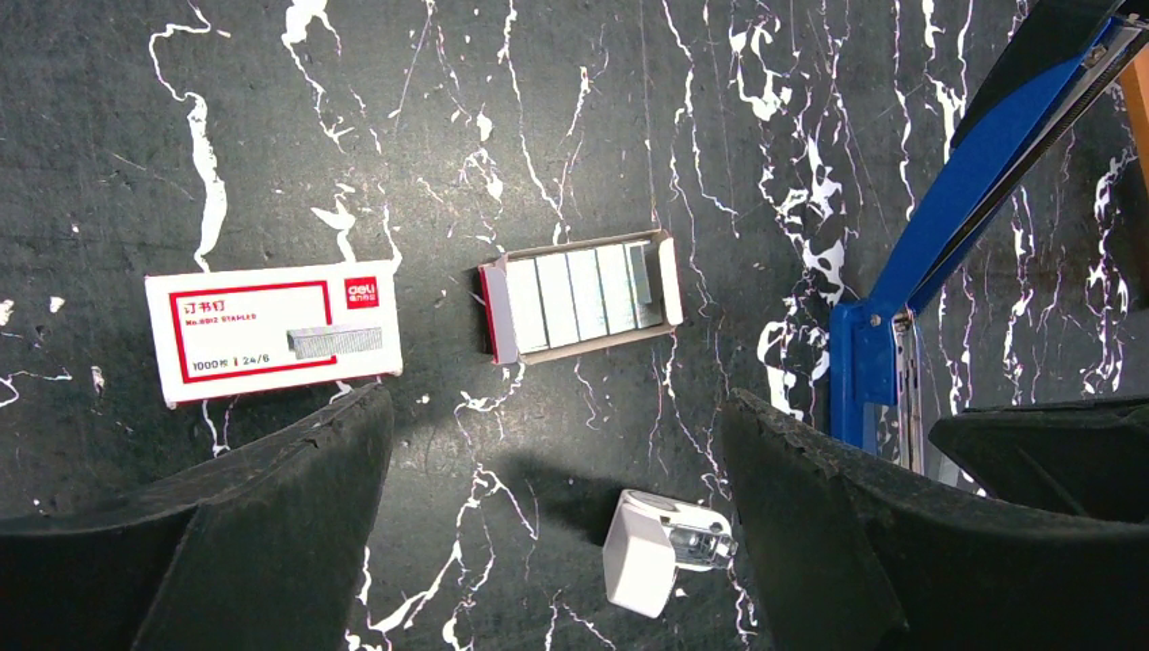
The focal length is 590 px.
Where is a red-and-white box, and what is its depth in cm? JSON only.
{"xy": [260, 328], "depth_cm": 17.6}
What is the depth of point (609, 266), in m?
0.23
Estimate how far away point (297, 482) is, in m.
0.10
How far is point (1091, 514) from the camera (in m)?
0.20
